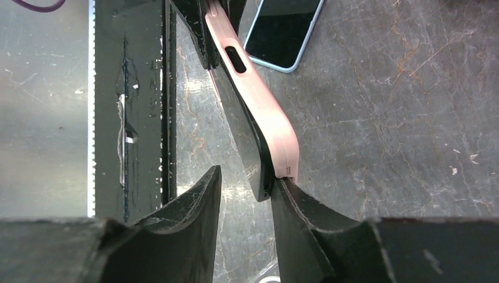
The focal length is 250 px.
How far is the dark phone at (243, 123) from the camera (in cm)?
12.6
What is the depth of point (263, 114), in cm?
11.0
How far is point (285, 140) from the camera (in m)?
0.113
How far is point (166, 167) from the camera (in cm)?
36.9
